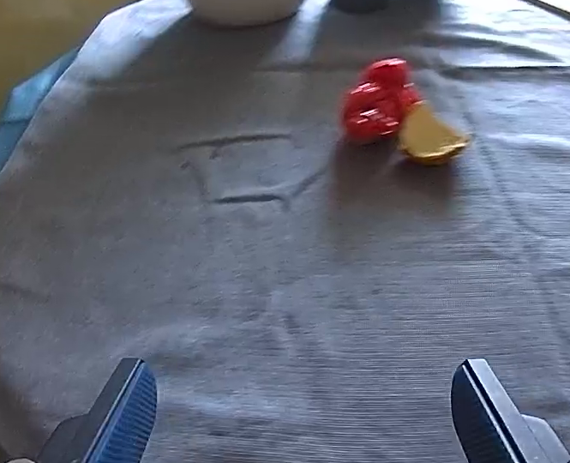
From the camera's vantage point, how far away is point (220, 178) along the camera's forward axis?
1.243ft

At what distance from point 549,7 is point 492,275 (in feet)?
1.61

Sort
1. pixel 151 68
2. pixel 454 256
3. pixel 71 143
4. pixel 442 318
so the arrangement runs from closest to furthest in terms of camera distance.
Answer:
pixel 442 318
pixel 454 256
pixel 71 143
pixel 151 68

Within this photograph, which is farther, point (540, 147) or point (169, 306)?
point (540, 147)

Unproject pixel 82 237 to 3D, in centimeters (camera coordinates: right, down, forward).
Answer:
(-14.0, 0.4, 34.7)

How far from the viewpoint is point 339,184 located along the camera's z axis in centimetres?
36.7

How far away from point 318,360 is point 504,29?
0.47 meters

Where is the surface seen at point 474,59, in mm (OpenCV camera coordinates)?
(190, -173, 487)

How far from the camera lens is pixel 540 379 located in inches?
9.87

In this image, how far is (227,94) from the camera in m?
0.46

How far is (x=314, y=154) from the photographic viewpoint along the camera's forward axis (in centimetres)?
39.2

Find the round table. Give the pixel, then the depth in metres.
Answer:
(386,294), 0.299 metres

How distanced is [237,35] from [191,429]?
436 millimetres

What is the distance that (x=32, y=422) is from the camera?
0.820 ft

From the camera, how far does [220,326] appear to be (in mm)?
292

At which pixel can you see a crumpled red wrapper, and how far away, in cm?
(375, 110), 37.2 cm

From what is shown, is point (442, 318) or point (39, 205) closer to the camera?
point (442, 318)

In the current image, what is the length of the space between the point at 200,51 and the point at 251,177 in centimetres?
22.2

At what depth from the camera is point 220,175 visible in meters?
0.38
